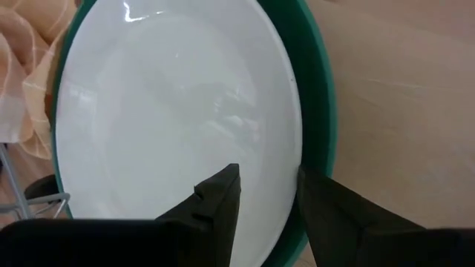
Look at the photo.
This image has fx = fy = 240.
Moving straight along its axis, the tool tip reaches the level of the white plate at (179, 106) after 3.0 in.
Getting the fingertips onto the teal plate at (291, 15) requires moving 0.7 in right, 2.8 in up and 1.7 in forward.
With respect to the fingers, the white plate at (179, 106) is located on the left.
